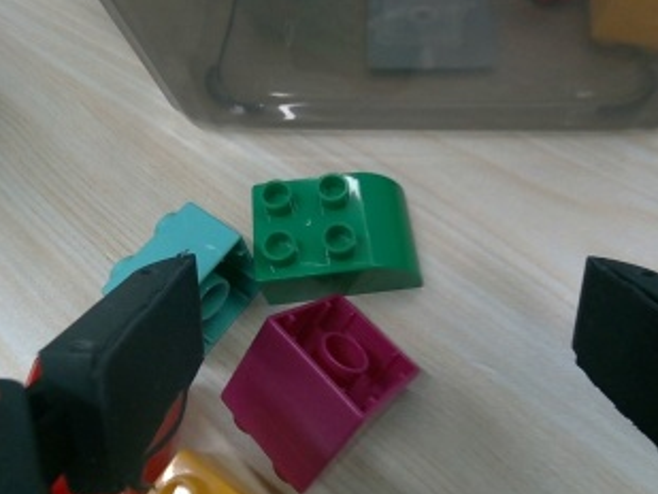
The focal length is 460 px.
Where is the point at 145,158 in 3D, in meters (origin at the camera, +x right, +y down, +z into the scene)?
(-0.067, -0.033, 0.173)

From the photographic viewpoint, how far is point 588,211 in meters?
0.149

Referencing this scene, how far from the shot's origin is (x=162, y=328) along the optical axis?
7.6 centimetres

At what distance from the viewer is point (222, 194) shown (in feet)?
0.535

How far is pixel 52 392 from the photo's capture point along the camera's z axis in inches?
2.44

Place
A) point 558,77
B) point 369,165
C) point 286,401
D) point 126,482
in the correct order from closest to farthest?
point 126,482, point 286,401, point 558,77, point 369,165

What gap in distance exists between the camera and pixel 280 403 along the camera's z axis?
108mm

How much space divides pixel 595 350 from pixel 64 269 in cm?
15.4

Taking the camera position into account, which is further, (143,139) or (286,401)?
(143,139)

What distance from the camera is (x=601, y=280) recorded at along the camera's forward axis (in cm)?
8.4

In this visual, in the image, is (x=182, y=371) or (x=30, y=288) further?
(x=30, y=288)

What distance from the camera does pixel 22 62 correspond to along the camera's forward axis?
0.667 ft

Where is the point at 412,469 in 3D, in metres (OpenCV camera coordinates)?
(0.022, 0.058, 0.119)

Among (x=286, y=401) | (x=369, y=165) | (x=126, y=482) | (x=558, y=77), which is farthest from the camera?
(x=369, y=165)

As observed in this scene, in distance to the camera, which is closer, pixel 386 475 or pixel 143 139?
pixel 386 475

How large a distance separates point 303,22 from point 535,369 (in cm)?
11.6

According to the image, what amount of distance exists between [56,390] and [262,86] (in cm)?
11.3

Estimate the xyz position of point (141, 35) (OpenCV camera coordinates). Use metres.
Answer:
(-0.053, -0.061, 0.134)

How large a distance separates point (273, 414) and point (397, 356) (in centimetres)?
3.5

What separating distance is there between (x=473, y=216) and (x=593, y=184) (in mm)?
44

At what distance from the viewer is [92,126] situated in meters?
0.183

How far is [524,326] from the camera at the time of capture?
0.440ft
